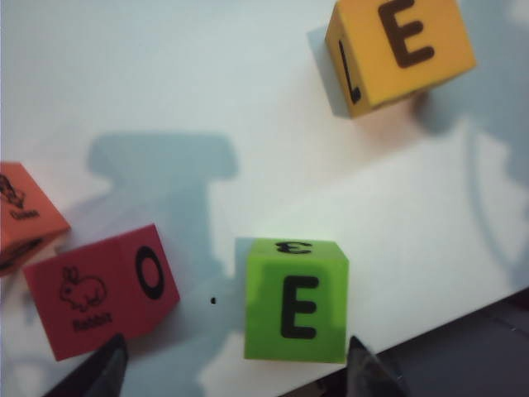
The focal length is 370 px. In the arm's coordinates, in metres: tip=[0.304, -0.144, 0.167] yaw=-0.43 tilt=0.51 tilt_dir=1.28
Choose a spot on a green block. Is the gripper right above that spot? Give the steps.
Green block: at (296, 277)
Where the gripper would land: (265, 278)
Error right in the image ≈ 0.014 m
Error up in the image ≈ 0.001 m
Image right, in the arm's axes = (cos(yaw), sin(yaw)) = (cos(-0.43), sin(-0.43)) = (0.909, -0.417)
Image up, in the arm's axes = (-sin(yaw), cos(yaw)) = (0.417, 0.909)
Move = error right × image right + error up × image up = 0.014 × (0.909, -0.417) + 0.001 × (0.417, 0.909) = (0.013, -0.005) m
New position = tip + move = (0.304, -0.144) + (0.013, -0.005) = (0.317, -0.149) m
Distance to move = √(0.013² + (-0.005)²) = 0.014 m
Lined up (within 0.02 m)? 0.014 < 0.02, so yes
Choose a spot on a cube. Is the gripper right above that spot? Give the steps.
Cube: at (109, 287)
Where the gripper would land: (265, 278)
Error right in the image ≈ -0.076 m
Error up in the image ≈ -0.007 m
Image right, in the arm's axes = (cos(yaw), sin(yaw)) = (cos(-0.43), sin(-0.43)) = (0.909, -0.417)
Image up, in the arm's axes = (-sin(yaw), cos(yaw)) = (0.417, 0.909)
Move = error right × image right + error up × image up = -0.076 × (0.909, -0.417) + (-0.007) × (0.417, 0.909) = (-0.072, 0.025) m
New position = tip + move = (0.304, -0.144) + (-0.072, 0.025) = (0.232, -0.119) m
Distance to move = √((-0.072)² + 0.025²) = 0.076 m
Lined up (within 0.02 m)? 0.076 ≥ 0.02, so no
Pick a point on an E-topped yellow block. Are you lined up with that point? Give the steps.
E-topped yellow block: at (393, 49)
Where the gripper would land: (265, 278)
Error right in the image ≈ 0.056 m
Error up in the image ≈ 0.107 m
Image right, in the arm's axes = (cos(yaw), sin(yaw)) = (cos(-0.43), sin(-0.43)) = (0.909, -0.417)
Image up, in the arm's axes = (-sin(yaw), cos(yaw)) = (0.417, 0.909)
Move = error right × image right + error up × image up = 0.056 × (0.909, -0.417) + 0.107 × (0.417, 0.909) = (0.096, 0.074) m
New position = tip + move = (0.304, -0.144) + (0.096, 0.074) = (0.400, -0.070) m
Distance to move = √(0.096² + 0.074²) = 0.121 m
Lined up (within 0.02 m)? 0.121 ≥ 0.02, so no
